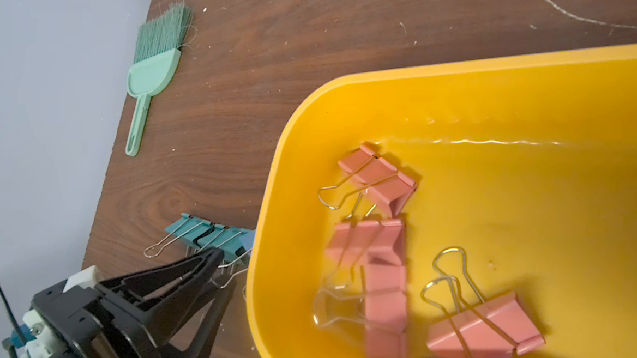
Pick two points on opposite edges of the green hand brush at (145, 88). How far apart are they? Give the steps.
Physical size ≈ 21.1 cm
Edge pixels: (126, 153), (170, 5)
Size in pixels = √((170 − 126)² + (153 − 5)²) = 154 px
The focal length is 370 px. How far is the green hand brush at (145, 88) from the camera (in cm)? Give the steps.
Depth = focal length × physical size ÷ size in pixels = 370 × 21.1 ÷ 154 = 50.7 cm
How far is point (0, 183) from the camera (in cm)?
47.8
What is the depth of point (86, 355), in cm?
17.8
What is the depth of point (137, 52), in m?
0.57
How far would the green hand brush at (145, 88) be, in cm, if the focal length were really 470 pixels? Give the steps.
Depth = focal length × physical size ÷ size in pixels = 470 × 21.1 ÷ 154 = 64.4 cm
